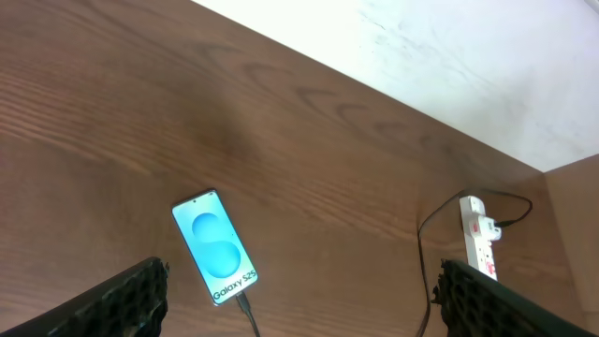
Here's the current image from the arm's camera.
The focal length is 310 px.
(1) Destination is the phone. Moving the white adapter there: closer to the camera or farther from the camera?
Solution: closer
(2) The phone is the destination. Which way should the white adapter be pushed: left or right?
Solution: left
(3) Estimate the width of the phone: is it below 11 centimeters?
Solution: yep
